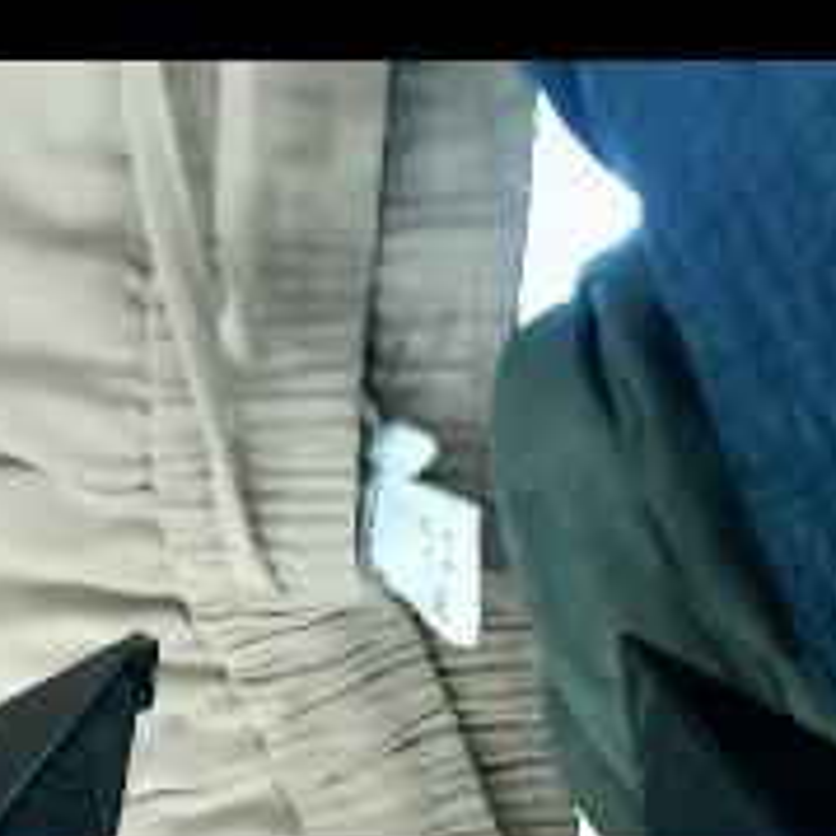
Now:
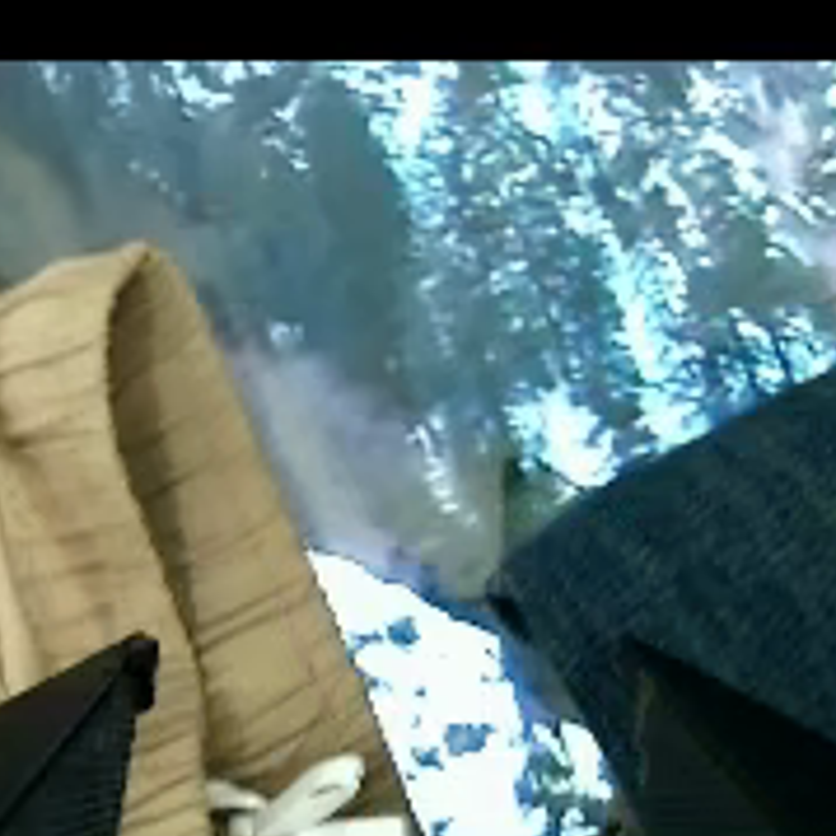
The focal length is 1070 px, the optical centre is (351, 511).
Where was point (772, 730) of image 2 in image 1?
on the gripper
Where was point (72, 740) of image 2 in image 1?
on the gripper
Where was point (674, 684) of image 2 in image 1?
on the gripper
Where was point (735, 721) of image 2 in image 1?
on the gripper
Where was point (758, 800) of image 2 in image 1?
on the gripper
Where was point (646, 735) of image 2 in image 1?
on the gripper
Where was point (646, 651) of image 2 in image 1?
on the gripper
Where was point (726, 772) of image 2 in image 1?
on the gripper
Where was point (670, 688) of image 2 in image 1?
on the gripper
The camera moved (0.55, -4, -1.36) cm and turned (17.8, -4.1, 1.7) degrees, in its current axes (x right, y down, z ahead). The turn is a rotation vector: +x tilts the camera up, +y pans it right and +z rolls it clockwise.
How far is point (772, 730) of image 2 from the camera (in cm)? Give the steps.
In image 1: it moves with the camera, so can't triangulate
Estimated depth: about 12.8 cm
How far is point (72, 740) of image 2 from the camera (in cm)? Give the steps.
In image 1: it moves with the camera, so can't triangulate
Estimated depth: about 13.2 cm
